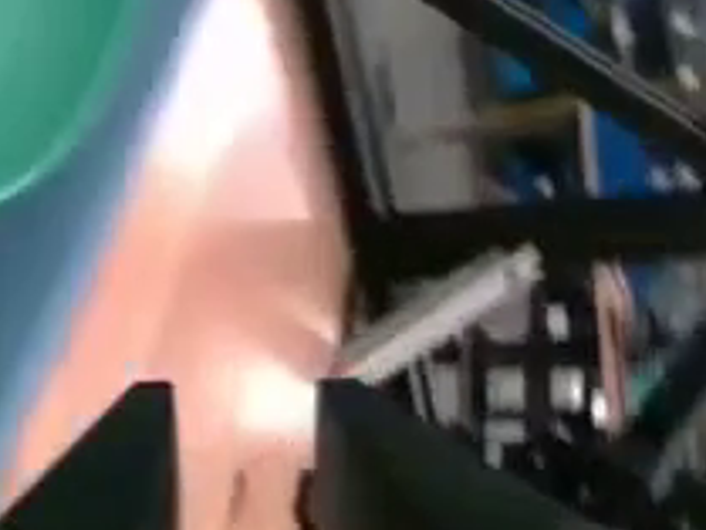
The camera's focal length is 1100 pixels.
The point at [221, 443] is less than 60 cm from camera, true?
yep
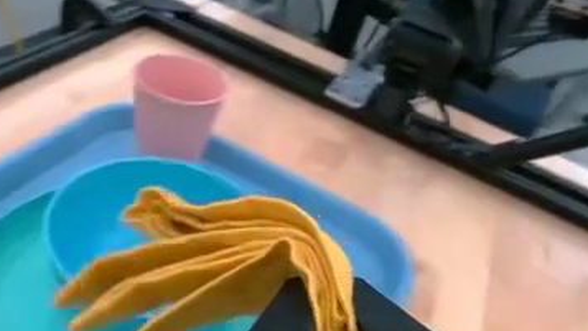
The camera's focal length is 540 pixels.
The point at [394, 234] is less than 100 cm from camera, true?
yep
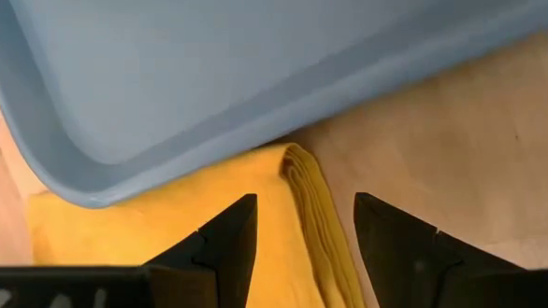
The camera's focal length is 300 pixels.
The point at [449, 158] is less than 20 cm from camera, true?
yep
